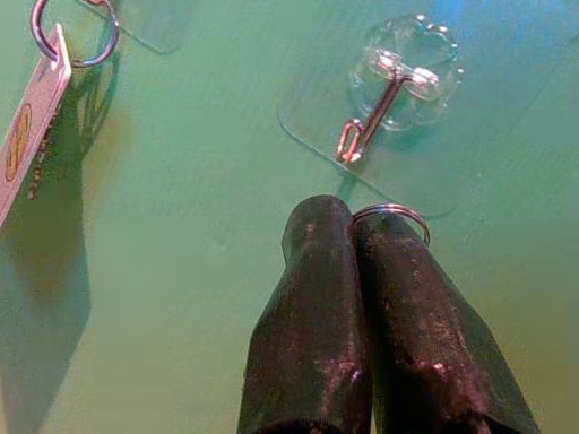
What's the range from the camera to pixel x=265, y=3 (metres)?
Roughly 0.136 metres from the viewpoint.
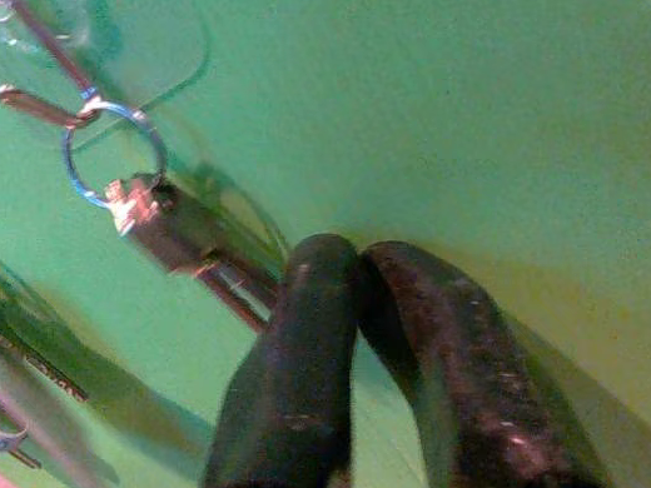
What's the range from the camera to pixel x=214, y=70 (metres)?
Roughly 0.089 metres from the viewpoint.
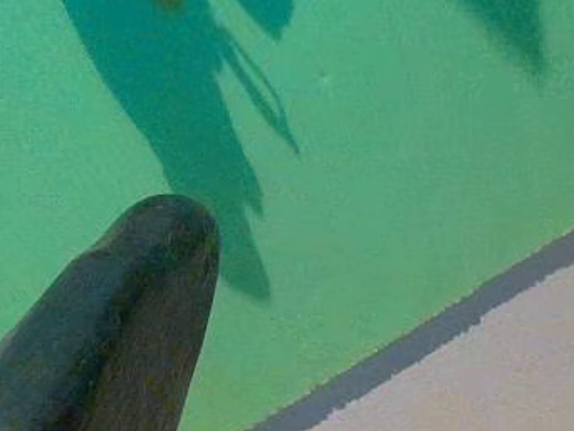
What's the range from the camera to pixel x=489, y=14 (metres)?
Roughly 0.224 metres from the viewpoint.
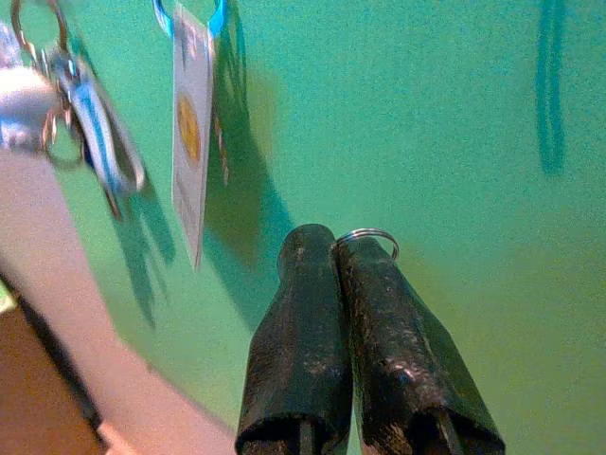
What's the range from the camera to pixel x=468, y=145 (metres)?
Roughly 0.100 metres from the viewpoint.
